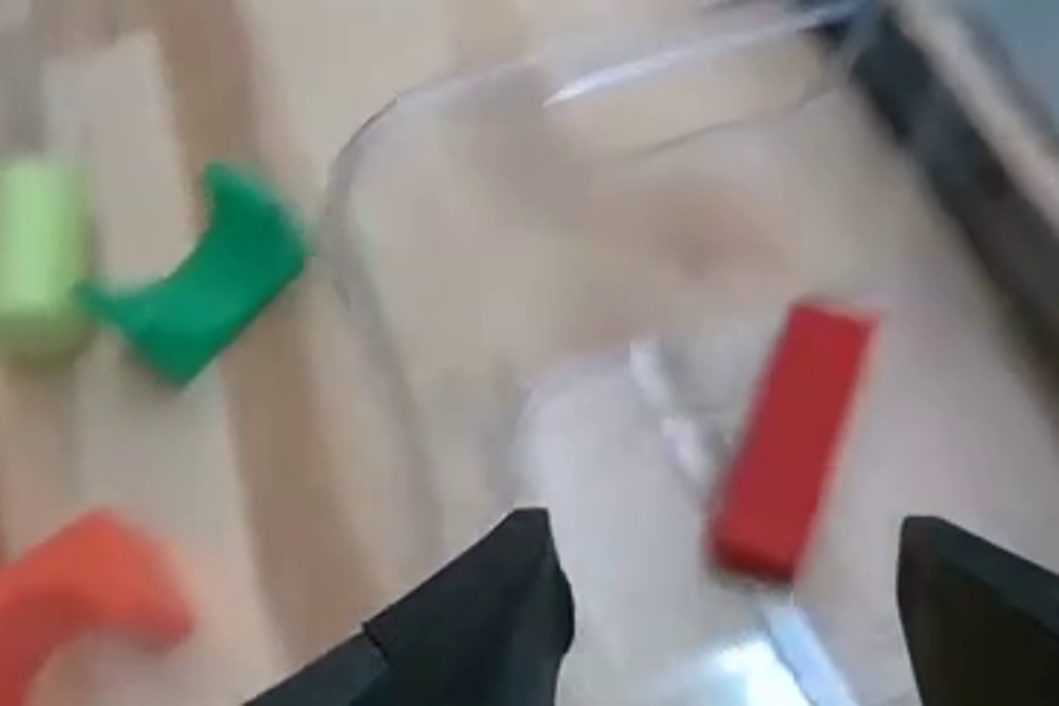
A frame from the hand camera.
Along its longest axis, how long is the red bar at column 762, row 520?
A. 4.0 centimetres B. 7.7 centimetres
B. 7.7 centimetres
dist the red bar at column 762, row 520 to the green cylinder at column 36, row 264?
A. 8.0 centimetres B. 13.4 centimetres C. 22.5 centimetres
C. 22.5 centimetres
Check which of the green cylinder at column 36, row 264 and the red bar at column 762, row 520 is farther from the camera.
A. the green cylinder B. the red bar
A. the green cylinder
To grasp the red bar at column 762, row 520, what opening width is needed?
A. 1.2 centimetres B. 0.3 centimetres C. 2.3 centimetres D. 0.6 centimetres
C. 2.3 centimetres
